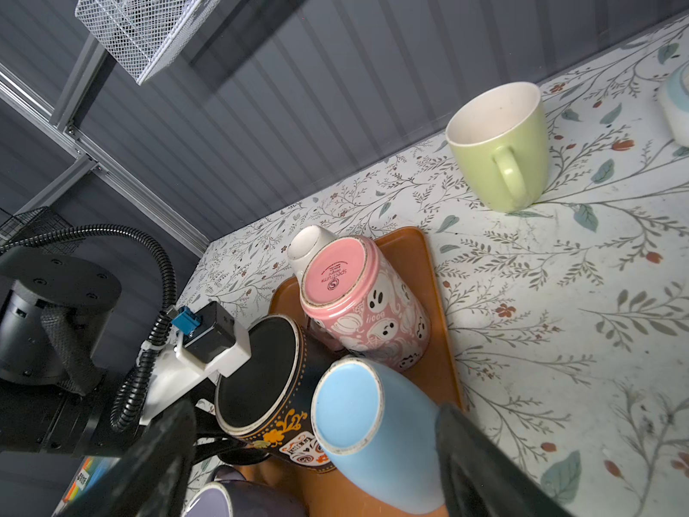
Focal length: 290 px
Relative to the pink mug seen at <357, 298>, is the gripper on the right or the left in this photo?
Left.
Horizontally in the image, which side of the gripper is the light green mug seen at <507, 157> on?
Right.
Which side of the image would the light blue mug seen at <371, 413> move toward on its way to the light green mug seen at <507, 157>, the left or the right?
Right.
To get the light green mug seen at <507, 157> onto the pink mug seen at <357, 298>, is the required image direction down or up?
Down.
For the light blue mug seen at <371, 413> to reach the pink mug seen at <357, 298>, which vertical direction in the image does it need to move?
Up.
